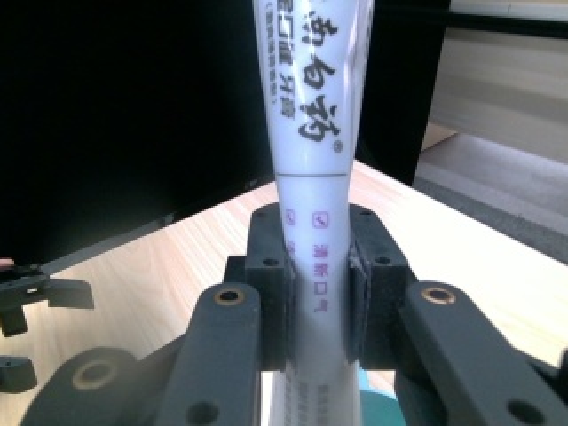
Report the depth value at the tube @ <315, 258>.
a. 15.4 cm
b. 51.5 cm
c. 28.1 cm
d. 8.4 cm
d.
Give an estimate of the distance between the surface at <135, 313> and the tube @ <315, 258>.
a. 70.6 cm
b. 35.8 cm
b.
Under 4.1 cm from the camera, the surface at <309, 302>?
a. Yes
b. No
b.
